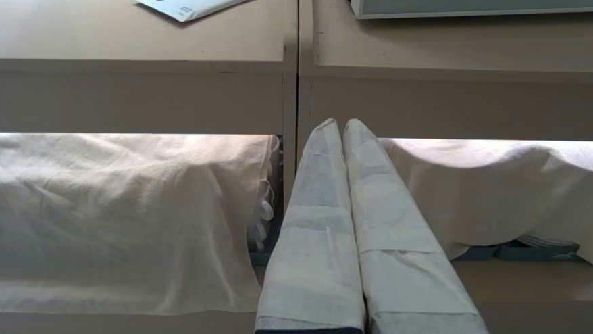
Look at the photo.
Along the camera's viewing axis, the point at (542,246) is 0.860 meters out.
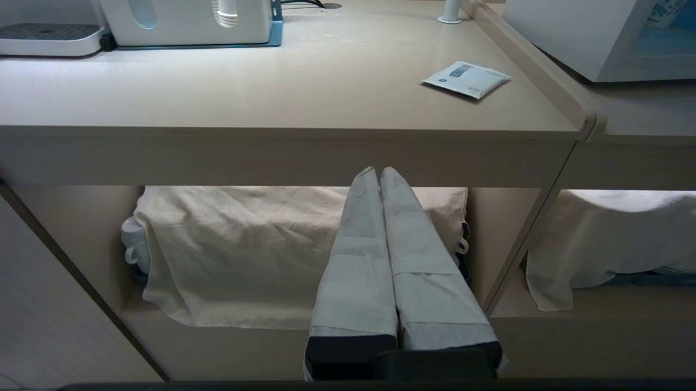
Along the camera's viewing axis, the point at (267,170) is 0.507 meters out.
